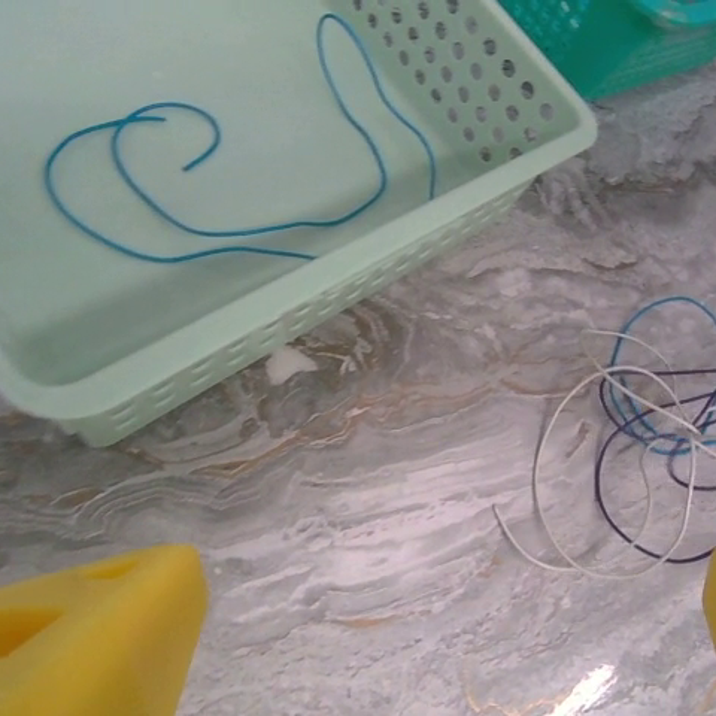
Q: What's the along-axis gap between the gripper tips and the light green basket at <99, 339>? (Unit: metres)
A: 0.144 metres
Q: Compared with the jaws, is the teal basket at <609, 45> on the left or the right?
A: Right
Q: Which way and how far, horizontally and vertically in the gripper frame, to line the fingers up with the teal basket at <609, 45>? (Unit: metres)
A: Right: 0.088 metres, then up: 0.090 metres
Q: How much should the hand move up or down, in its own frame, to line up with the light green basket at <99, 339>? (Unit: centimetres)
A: Down: 2.2 centimetres
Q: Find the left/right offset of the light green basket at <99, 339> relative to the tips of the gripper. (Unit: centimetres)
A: Left: 14.2 centimetres
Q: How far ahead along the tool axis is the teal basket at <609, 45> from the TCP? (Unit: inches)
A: 12.1 inches
